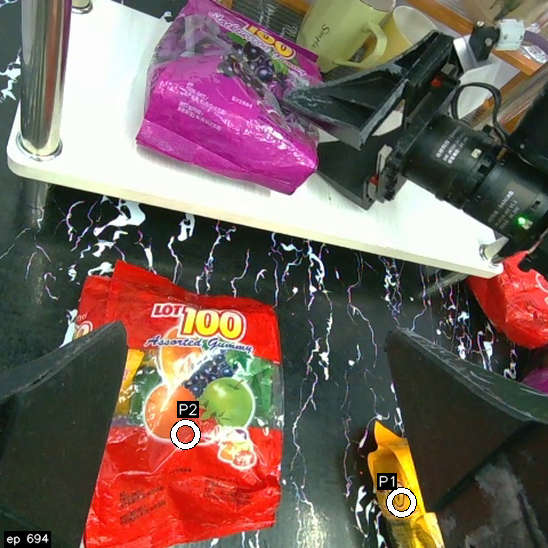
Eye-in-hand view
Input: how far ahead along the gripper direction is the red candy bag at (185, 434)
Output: 1.0 inches
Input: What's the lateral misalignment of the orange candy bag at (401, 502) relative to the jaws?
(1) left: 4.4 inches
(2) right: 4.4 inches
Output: (2)
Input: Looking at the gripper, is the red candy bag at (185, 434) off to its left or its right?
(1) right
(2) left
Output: (2)
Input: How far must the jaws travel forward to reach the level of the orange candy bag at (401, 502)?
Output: 0.5 inches
